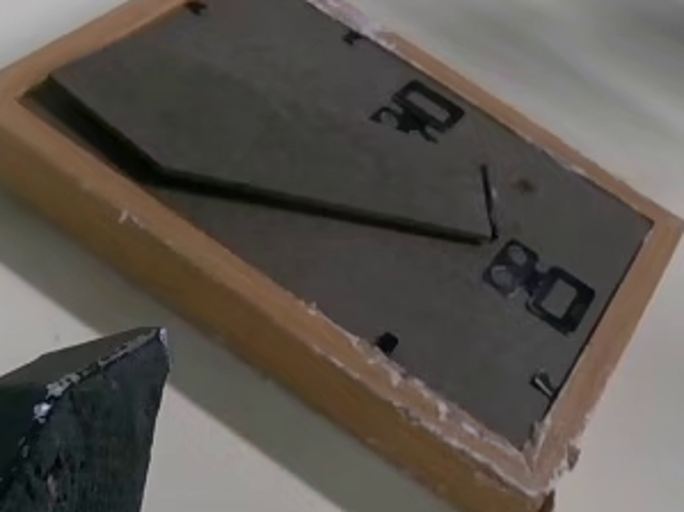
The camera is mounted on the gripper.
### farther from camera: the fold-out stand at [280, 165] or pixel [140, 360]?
fold-out stand at [280, 165]

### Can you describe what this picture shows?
A worn wooden picture frame lies face down on a pale surface, showing its dark grey backing, fold-out stand and black metal hangers, with a dark, scuffed gripper tip at the lower left.

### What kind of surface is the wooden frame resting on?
A plain, pale surface

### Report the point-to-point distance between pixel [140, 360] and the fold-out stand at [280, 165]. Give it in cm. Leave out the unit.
13.6

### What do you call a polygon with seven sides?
A heptagon

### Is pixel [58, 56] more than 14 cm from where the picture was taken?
Yes.

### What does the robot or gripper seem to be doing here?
Possibly approaching a picture frame

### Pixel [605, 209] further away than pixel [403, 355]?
Yes.

